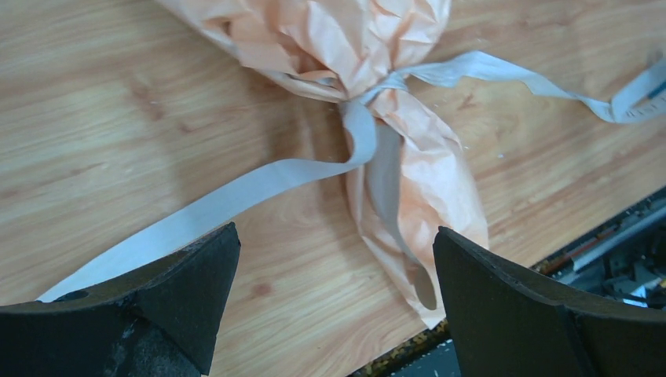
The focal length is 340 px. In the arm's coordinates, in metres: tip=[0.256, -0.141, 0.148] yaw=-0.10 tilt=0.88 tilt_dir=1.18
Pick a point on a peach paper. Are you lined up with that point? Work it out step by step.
Peach paper: at (327, 46)
Where the gripper would land if lowered vertically: (280, 203)
Error right in the image: about 0.017 m
Error up in the image: about 0.105 m
Image right, in the arm's axes = (cos(yaw), sin(yaw)) = (cos(-0.10), sin(-0.10)) = (0.995, -0.100)
Image up, in the arm's axes = (-sin(yaw), cos(yaw)) = (0.100, 0.995)
Move = error right * image right + error up * image up = 0.017 * (0.995, -0.100) + 0.105 * (0.100, 0.995) = (0.027, 0.103) m
Goal = tip + move = (0.256, -0.141) + (0.027, 0.103) = (0.283, -0.038) m
Distance to move = sqrt(0.027^2 + 0.103^2) = 0.106 m
Lined up (within 0.02 m)? 0.106 >= 0.02, so no
